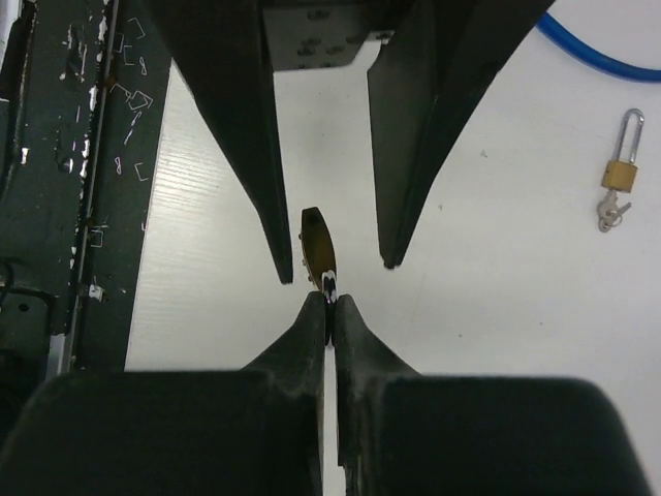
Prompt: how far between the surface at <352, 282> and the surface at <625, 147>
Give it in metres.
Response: about 0.306 m

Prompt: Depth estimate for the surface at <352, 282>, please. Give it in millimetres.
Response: about 354 mm

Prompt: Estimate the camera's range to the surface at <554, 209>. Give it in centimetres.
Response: about 39.1 cm

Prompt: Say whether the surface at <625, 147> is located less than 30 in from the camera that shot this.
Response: yes

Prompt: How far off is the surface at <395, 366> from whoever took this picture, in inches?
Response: about 3.2 in

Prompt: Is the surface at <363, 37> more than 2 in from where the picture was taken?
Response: yes

